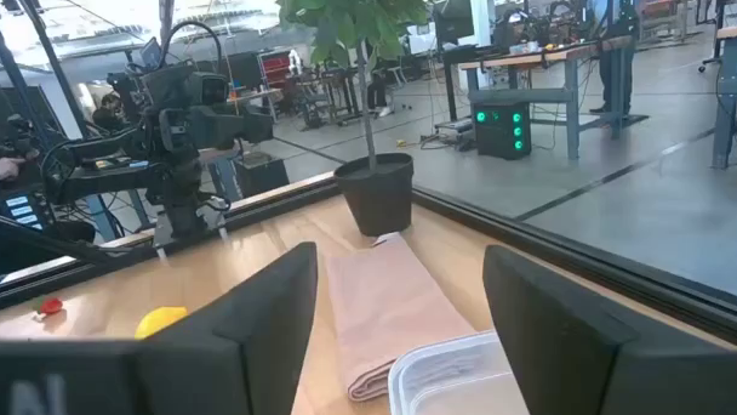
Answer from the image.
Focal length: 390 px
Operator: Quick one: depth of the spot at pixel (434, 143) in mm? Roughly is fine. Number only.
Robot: 4721
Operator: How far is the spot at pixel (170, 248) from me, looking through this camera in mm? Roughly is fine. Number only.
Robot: 703
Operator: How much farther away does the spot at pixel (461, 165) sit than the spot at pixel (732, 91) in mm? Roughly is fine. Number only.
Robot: 1247
